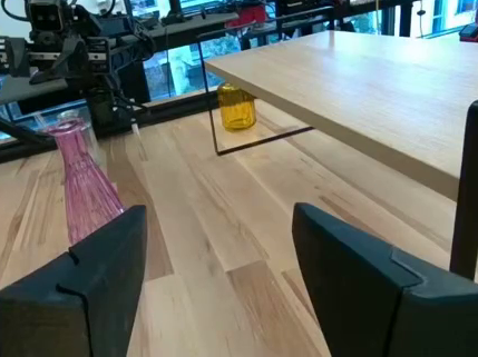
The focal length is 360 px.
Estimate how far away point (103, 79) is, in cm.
69.0
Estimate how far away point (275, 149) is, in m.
0.543
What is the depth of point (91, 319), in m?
0.062
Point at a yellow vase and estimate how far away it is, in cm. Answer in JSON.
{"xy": [236, 101], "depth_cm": 61.4}
